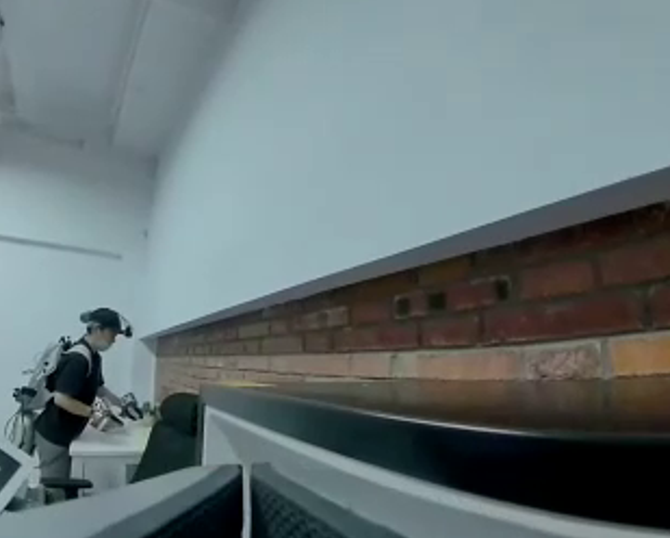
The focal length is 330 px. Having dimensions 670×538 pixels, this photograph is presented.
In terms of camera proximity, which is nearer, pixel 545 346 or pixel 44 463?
pixel 545 346

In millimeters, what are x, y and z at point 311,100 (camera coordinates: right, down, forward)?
(-43, -403, 761)

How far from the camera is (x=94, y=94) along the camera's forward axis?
1980mm

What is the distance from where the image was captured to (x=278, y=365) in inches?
36.68

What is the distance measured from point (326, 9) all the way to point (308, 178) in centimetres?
48.4

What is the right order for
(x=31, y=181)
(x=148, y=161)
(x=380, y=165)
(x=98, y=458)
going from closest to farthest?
(x=380, y=165) < (x=98, y=458) < (x=31, y=181) < (x=148, y=161)

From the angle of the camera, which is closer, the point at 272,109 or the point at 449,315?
the point at 449,315

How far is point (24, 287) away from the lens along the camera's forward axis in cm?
179.6

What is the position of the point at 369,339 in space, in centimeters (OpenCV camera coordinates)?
(7.5, 14.6, 69.0)

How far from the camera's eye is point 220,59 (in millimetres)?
1488

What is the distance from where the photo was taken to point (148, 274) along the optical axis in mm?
2178

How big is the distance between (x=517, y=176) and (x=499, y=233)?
78mm

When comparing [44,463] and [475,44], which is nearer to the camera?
[475,44]

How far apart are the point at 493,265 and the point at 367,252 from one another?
199 millimetres

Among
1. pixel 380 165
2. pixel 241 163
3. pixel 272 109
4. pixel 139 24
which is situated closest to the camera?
pixel 380 165

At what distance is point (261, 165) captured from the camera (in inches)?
36.13

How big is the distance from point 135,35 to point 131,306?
1992 millimetres

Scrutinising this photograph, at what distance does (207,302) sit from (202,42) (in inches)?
63.13

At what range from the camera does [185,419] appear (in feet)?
3.73

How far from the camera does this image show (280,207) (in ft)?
2.61

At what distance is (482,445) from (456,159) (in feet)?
1.39

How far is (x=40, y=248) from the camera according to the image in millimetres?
1930

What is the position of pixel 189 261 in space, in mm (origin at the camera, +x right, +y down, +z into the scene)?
(-630, -43, 1345)
